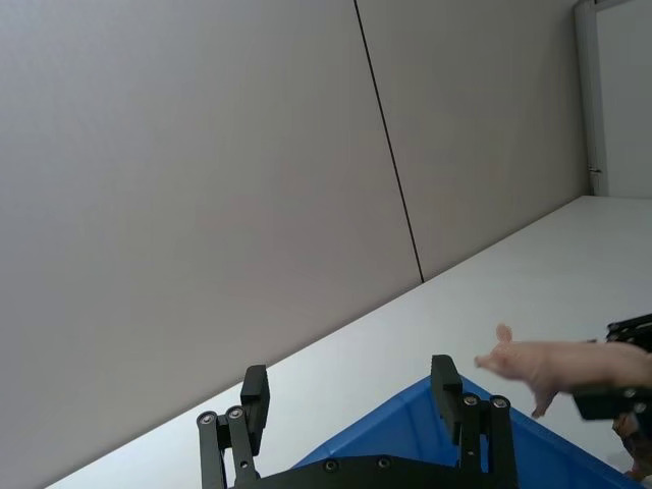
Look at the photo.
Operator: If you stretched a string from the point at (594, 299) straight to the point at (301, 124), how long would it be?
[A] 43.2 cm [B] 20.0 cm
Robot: A
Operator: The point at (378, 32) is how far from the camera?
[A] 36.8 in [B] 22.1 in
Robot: B
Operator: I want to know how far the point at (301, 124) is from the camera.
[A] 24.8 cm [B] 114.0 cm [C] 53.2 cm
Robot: C
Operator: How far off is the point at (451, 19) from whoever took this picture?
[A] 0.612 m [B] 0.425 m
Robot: A
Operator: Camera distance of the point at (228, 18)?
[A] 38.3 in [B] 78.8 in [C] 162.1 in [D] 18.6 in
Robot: D
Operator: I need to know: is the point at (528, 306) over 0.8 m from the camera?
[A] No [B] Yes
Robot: A
